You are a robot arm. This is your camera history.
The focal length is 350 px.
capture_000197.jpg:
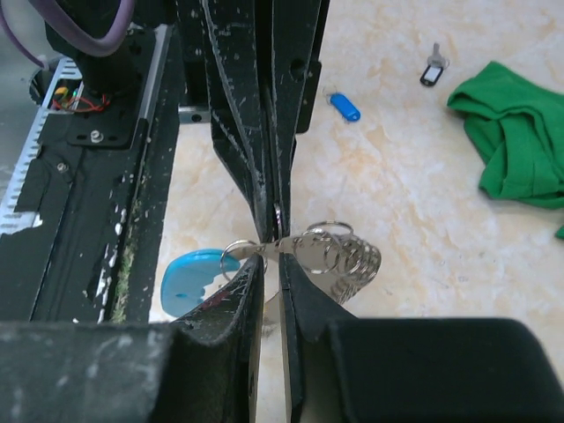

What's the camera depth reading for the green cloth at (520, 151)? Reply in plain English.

Maybe 37 centimeters.

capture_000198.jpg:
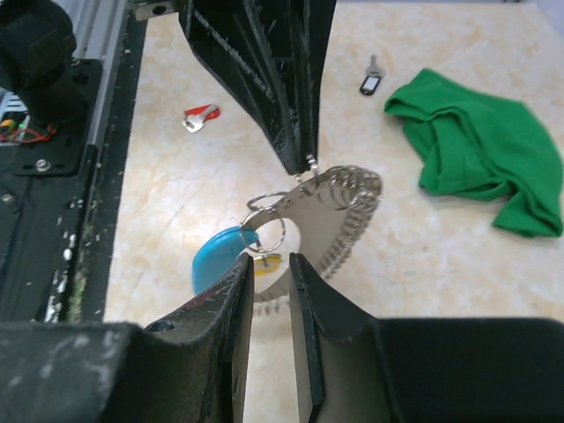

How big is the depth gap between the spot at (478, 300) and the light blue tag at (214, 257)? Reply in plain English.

Depth difference is 17 centimeters.

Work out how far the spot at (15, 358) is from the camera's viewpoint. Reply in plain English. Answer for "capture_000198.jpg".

Roughly 3 centimeters from the viewpoint.

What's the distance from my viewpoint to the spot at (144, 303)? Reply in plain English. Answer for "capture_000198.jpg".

Somewhere near 34 centimeters.

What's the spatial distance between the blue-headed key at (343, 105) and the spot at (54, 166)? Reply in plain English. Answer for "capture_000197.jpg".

34 centimeters or so.

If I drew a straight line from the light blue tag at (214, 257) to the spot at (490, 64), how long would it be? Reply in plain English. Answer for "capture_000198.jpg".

Just about 58 centimeters.

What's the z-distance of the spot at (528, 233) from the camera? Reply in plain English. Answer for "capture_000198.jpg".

Close to 39 centimeters.

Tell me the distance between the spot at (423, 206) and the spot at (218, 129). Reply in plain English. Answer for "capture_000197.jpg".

Around 28 centimeters, point to point.

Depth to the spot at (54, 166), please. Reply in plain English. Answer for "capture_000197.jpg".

The spot at (54, 166) sits about 38 centimeters away.

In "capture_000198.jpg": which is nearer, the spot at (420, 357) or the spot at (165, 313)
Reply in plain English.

That's the spot at (420, 357).

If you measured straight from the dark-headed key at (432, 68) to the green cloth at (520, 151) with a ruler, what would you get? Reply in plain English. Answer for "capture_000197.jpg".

Estimated: 18 centimeters.

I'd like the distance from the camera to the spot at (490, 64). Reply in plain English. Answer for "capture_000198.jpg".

The camera is 55 centimeters from the spot at (490, 64).

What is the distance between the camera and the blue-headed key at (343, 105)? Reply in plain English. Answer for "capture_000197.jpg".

That's 44 centimeters.

